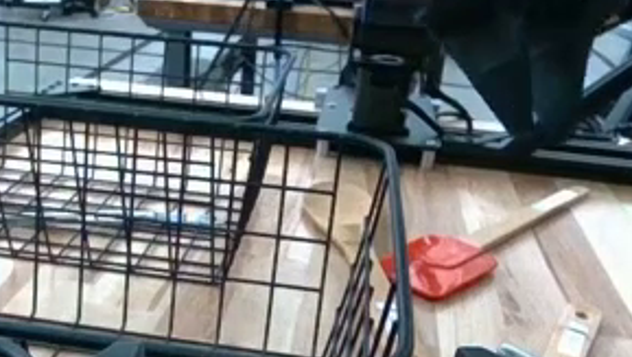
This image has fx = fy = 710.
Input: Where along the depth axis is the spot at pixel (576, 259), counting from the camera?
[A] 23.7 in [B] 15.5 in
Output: A
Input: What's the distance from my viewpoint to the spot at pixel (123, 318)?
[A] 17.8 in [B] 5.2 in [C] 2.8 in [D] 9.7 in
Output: A
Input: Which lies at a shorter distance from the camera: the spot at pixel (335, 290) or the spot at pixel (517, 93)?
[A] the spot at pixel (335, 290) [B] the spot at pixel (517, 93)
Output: B
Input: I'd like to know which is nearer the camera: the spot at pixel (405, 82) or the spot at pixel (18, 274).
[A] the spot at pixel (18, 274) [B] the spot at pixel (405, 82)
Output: A
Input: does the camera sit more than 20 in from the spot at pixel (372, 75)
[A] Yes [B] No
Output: A
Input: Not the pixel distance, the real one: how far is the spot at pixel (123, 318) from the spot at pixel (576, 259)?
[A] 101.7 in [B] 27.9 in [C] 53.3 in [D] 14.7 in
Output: D
